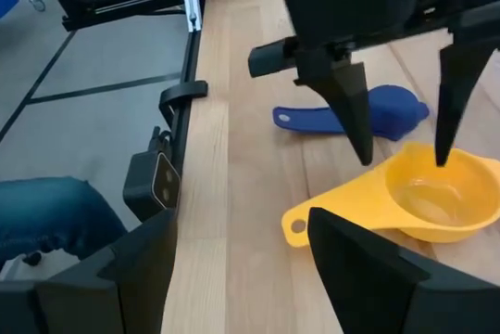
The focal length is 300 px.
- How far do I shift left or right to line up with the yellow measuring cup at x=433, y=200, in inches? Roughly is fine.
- That's 6 inches to the right.
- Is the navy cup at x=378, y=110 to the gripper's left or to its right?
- Right!
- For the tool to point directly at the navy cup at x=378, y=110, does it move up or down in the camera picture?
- Up, toward the navy cup at x=378, y=110.
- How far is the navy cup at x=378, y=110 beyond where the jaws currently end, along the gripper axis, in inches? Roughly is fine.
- Around 6 inches forward.
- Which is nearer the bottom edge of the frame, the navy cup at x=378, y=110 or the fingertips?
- The fingertips are nearer the bottom of the frame than the navy cup at x=378, y=110.
